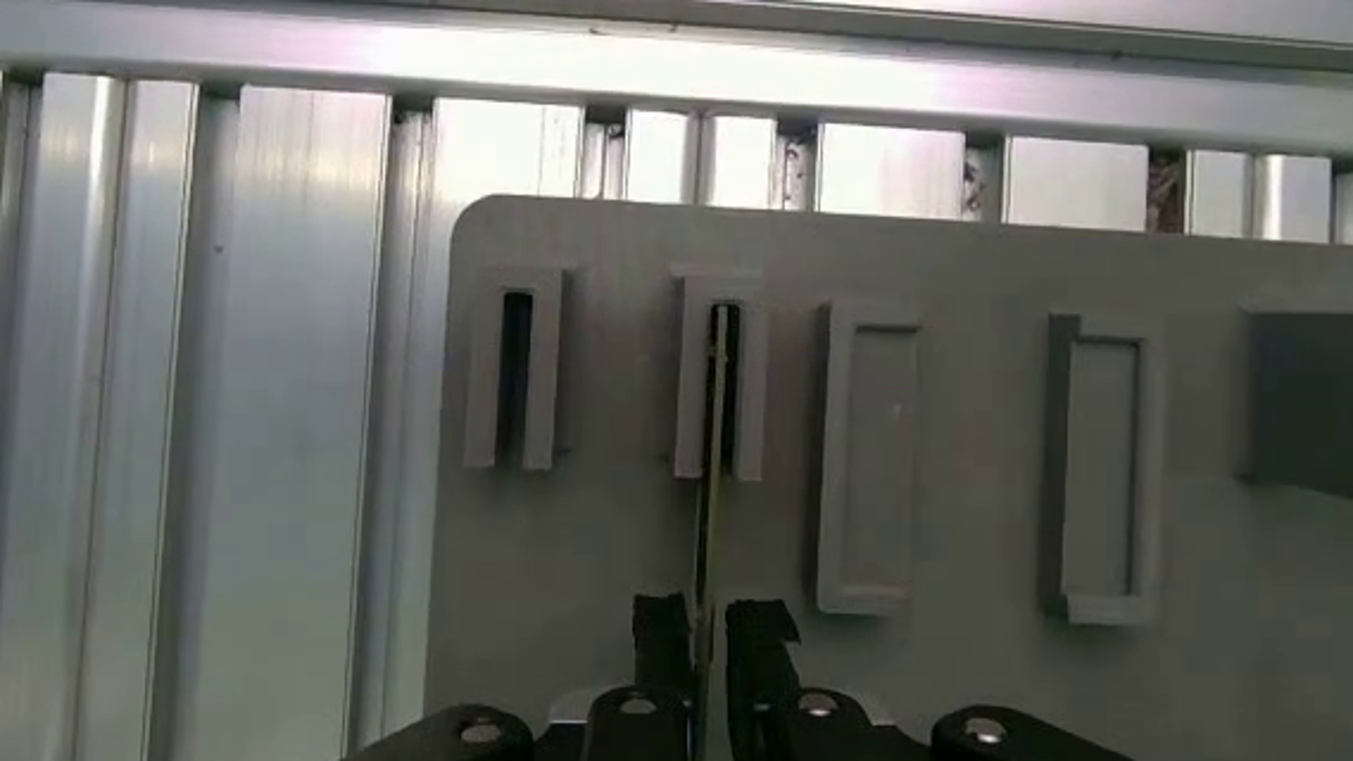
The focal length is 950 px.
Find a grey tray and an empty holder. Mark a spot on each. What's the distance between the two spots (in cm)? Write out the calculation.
Grey tray: pixel (959, 640), depth ≈ 18.5 cm
Empty holder: pixel (512, 376), depth ≈ 17.0 cm
Offset across the image ≈ 10.1 cm
Depth offset = 18.5 − 17.0 = 1.5 cm
Distance = √(offset across the image² + depth offset²) = √(10.1² + 1.5²) = 10.2 cm
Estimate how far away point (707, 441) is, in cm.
16.8
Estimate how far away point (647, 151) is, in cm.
19.6
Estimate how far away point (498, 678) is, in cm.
18.3
